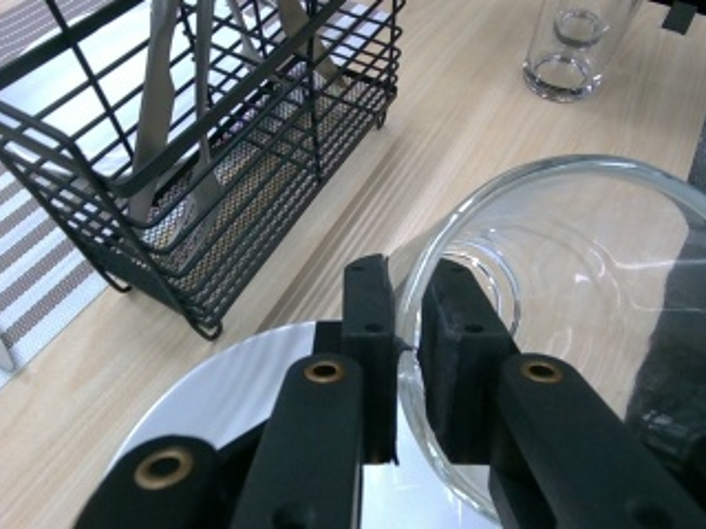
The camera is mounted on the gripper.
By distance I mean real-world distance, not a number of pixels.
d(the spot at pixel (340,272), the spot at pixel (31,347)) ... 171 mm
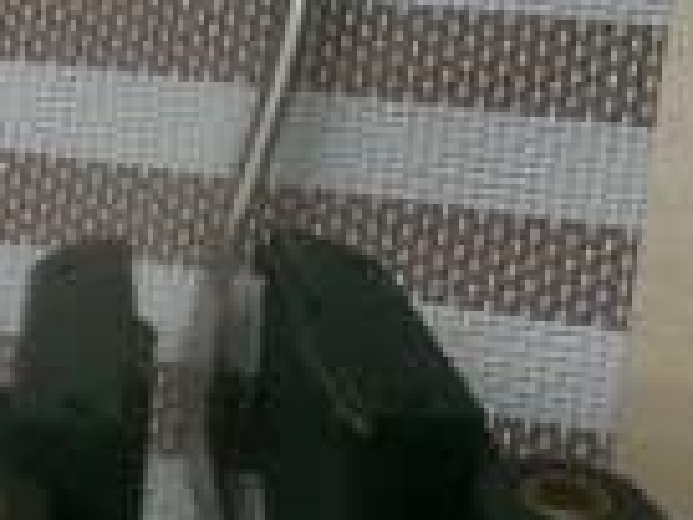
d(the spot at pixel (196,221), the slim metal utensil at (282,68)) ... 21 mm
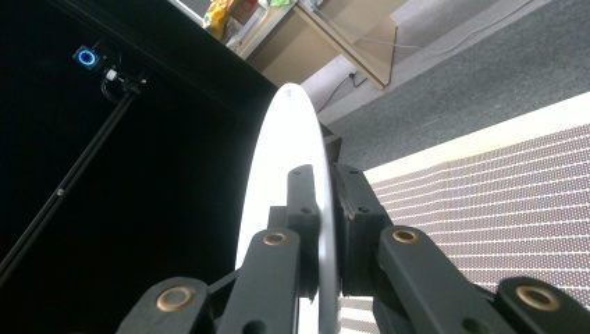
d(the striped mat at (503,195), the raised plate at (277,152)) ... 226 mm
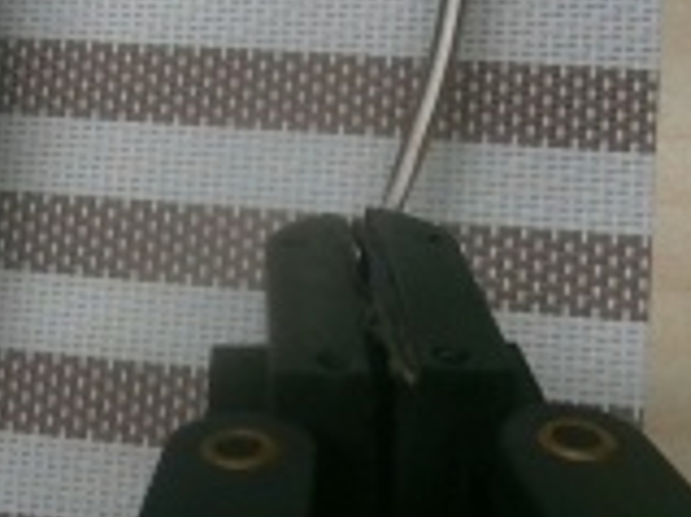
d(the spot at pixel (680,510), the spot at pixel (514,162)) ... 73 mm
